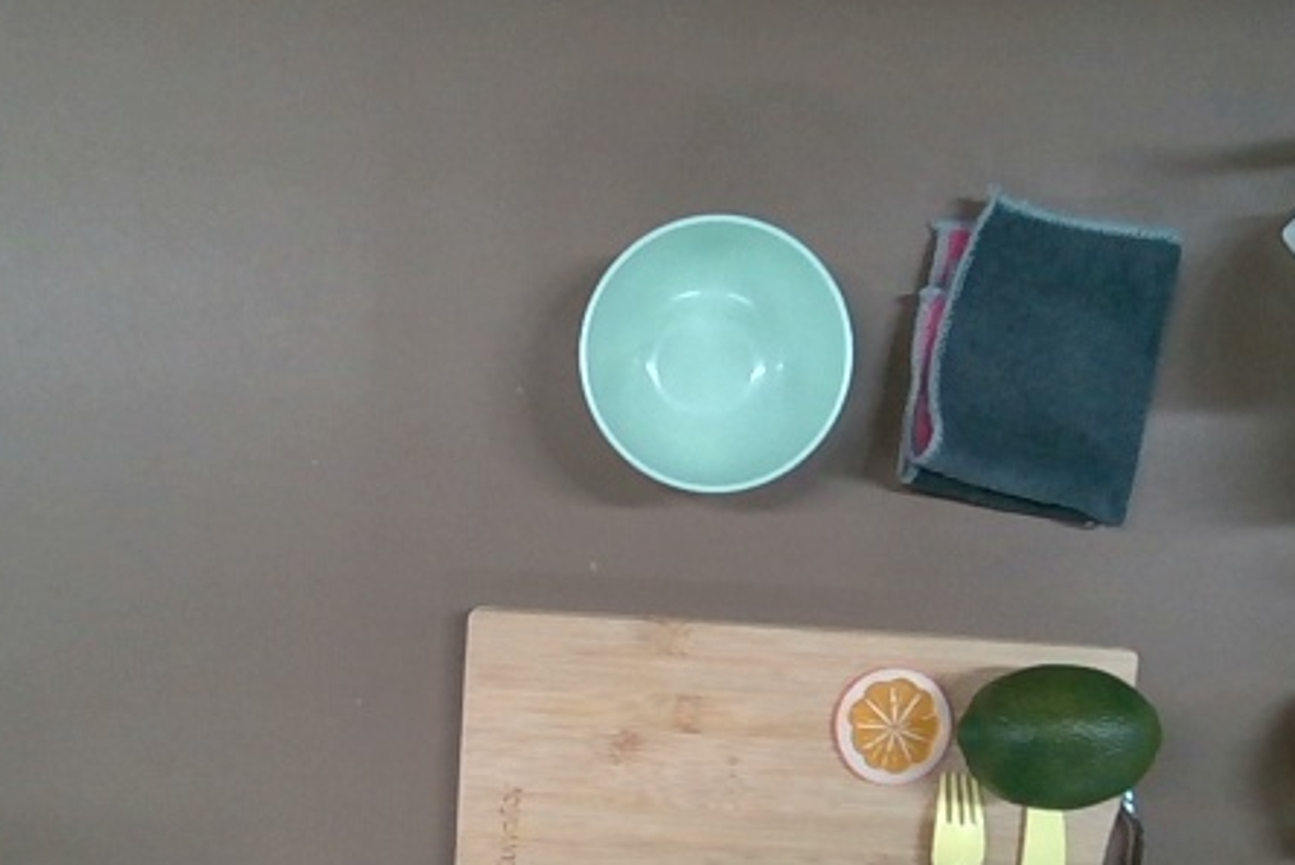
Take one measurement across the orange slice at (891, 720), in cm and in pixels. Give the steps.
Physical size ≈ 5.6 cm
Edge pixels: (891, 668), (891, 781)
Apparent size = 781 − 668 = 113 px
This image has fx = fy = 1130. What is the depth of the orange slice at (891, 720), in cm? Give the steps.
Depth = focal length × physical size ÷ apparent size = 1130 × 5.6 ÷ 113 = 56.0 cm
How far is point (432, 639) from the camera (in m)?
0.564
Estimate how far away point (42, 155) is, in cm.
53.9
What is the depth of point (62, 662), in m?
0.568
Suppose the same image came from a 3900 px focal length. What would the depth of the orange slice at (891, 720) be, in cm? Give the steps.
Depth = focal length × physical size ÷ apparent size = 3900 × 5.6 ÷ 113 = 193.3 cm
